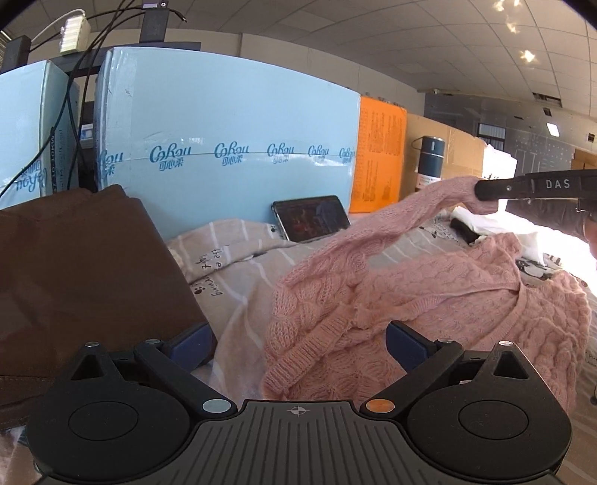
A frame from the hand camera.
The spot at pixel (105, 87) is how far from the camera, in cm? 19.8 cm from the camera.
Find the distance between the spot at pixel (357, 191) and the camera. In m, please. Somewhere near 0.638 m.
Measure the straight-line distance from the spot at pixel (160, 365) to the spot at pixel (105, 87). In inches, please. About 11.6 in, straight-line.
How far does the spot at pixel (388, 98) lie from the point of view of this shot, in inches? The depth is 190.5 in.
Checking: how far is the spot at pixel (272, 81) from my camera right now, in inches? Looks like 13.6 in.
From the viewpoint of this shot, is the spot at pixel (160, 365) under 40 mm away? no
